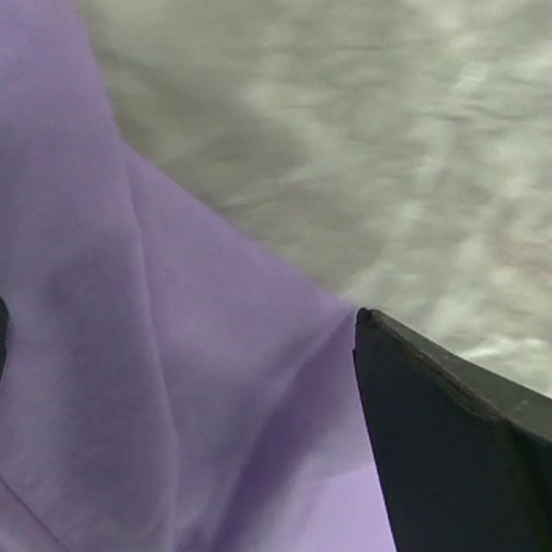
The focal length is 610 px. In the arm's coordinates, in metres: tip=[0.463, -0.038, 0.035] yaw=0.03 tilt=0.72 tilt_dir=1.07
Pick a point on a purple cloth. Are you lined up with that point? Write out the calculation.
Purple cloth: at (93, 383)
Spot straight below the gripper: (153, 295)
Gap right in the image: about -0.018 m
Gap up in the image: about -0.022 m
Image right, in the arm's axes = (cos(yaw), sin(yaw)) = (cos(0.03), sin(0.03)) = (1.000, 0.030)
Image up, in the arm's axes = (-sin(yaw), cos(yaw)) = (-0.030, 1.000)
Move = gap right * image right + gap up * image up = -0.018 * (1.000, 0.030) + (-0.022) * (-0.030, 1.000) = (-0.017, -0.023) m
Goal = tip + move = (0.463, -0.038) + (-0.017, -0.023) = (0.446, -0.061) m
Distance to move = sqrt((-0.017)^2 + (-0.023)^2) = 0.029 m
Lined up (within 0.02 m)? 0.029 >= 0.02, so no
